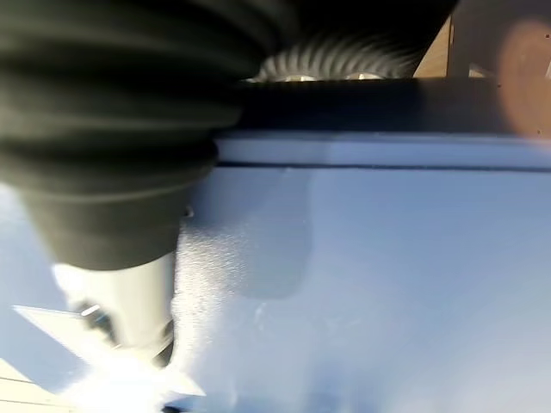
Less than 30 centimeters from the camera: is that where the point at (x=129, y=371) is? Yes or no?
Yes
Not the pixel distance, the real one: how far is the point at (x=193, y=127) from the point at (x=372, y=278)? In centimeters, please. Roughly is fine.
7 centimeters
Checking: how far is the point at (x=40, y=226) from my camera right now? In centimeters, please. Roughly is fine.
6 centimeters
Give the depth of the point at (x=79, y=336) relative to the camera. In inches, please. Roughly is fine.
5 inches
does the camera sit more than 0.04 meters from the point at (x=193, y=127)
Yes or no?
Yes
